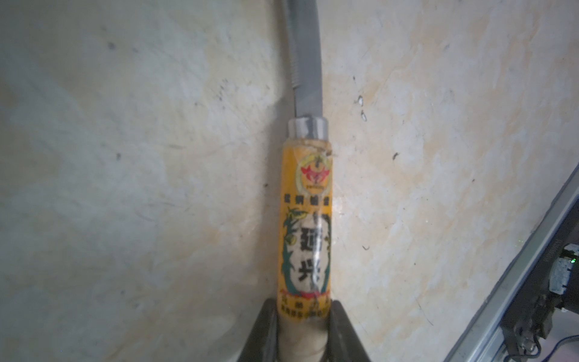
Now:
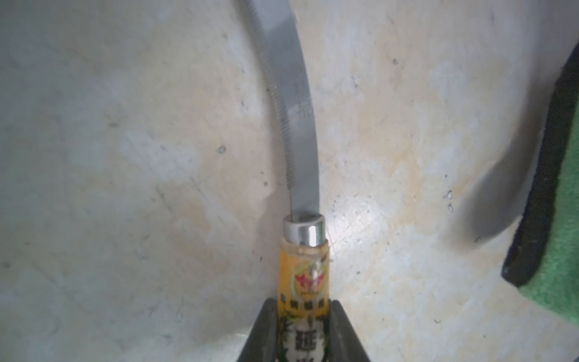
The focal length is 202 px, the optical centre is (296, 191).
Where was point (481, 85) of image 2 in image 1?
out of view
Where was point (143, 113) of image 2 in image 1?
out of view
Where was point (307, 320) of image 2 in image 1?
moved
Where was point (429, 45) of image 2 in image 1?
out of view
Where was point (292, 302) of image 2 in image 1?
moved
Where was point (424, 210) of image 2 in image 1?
[336, 112]
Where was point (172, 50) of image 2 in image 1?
out of view
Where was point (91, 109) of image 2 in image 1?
out of view
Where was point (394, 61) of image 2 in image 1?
out of view
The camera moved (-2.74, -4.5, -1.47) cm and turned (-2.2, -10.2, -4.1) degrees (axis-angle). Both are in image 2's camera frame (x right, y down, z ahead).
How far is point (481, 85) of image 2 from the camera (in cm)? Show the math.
In image 1: out of view, so can't triangulate
Estimated depth: about 9.6 cm
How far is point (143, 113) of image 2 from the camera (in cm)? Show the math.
In image 1: out of view, so can't triangulate
Estimated depth: about 6.6 cm
